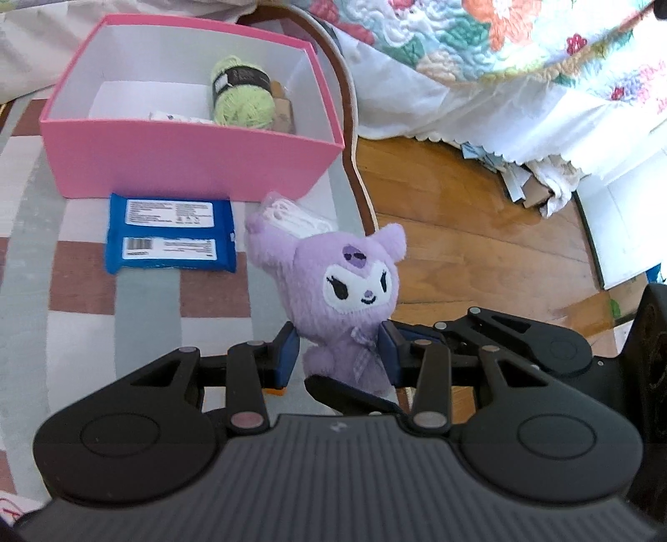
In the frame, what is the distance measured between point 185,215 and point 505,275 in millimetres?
589

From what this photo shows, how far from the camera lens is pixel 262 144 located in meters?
0.252

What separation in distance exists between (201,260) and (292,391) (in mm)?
150

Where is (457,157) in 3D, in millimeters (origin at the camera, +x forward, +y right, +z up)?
(675, 290, 238)

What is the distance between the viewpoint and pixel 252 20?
0.376 meters

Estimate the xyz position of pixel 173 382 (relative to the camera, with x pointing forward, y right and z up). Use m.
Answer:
(0.070, -0.044, -0.034)

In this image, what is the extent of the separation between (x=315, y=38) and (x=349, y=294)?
0.394 m

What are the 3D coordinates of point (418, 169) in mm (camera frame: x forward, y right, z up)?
(555, 155, 165)

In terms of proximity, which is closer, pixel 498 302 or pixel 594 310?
pixel 498 302

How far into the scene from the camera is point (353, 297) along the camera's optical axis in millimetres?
154

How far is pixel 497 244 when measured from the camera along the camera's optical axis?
610mm

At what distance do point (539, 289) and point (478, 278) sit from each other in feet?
0.976

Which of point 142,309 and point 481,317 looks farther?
point 142,309

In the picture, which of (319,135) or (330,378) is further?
(319,135)

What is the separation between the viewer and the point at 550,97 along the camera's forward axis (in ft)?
1.493

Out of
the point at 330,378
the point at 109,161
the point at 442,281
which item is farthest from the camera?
the point at 442,281

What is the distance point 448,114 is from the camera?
0.509 m

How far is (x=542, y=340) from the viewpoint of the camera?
0.152 meters

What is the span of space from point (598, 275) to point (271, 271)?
1.720m

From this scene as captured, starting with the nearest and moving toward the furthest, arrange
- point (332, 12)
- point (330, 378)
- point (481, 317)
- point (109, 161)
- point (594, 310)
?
point (330, 378) → point (481, 317) → point (109, 161) → point (332, 12) → point (594, 310)

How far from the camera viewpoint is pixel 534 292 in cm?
63.5

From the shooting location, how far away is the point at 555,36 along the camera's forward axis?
30.1 cm

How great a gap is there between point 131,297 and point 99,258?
0.050 meters
